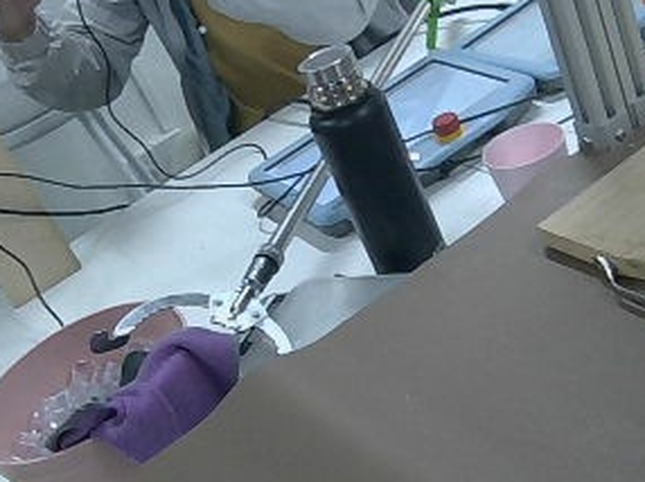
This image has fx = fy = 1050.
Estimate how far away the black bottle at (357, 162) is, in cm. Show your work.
Real span ≈ 6.8 cm
Endpoints: (331, 175), (403, 142)
Apparent span = sqrt((403 - 331)^2 + (175 - 142)^2) = 79 px
Depth = focal length * real span / apparent span = 1050 * 6.8 / 79 = 90.4 cm
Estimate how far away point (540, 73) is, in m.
1.16
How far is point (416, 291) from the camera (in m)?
0.76
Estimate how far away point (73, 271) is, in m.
1.27
